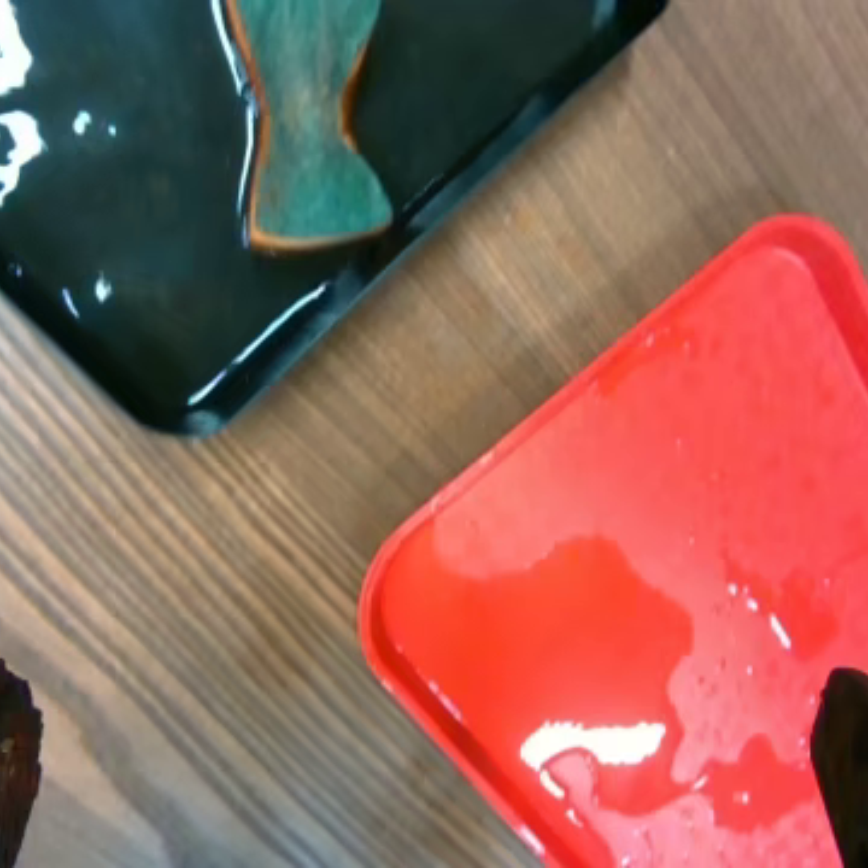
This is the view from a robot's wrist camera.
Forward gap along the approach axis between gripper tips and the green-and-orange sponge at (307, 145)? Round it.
Roughly 0.21 m.

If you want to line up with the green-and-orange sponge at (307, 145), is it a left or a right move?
Left.

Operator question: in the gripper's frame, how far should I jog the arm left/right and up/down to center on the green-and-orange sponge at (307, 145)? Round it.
0.04 m to the left and 0.04 m up.

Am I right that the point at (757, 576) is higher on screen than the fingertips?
Yes.

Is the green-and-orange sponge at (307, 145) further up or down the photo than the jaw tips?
Up.

